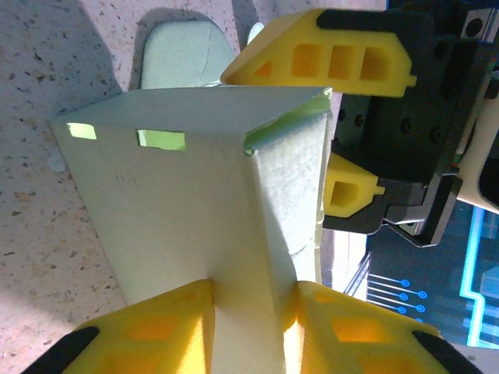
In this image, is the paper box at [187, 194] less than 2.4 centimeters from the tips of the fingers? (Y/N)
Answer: N
